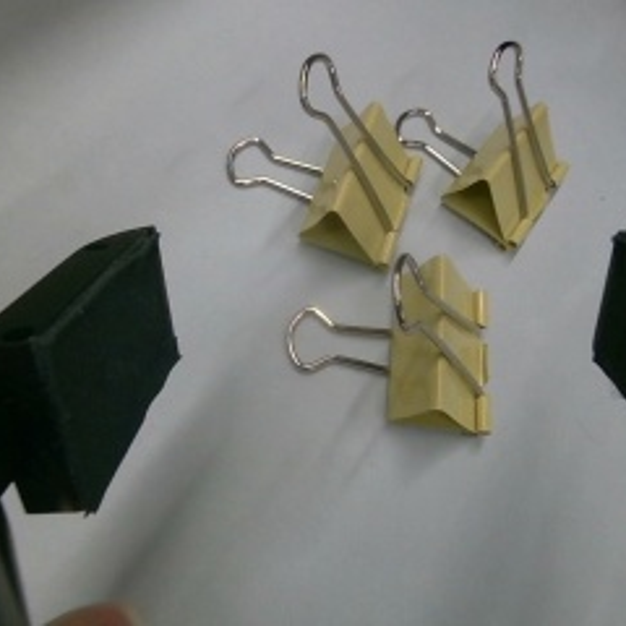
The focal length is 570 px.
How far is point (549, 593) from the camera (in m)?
0.140
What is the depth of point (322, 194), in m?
0.158
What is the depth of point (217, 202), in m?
0.163
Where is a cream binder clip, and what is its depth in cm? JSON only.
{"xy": [439, 397], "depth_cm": 13.5}
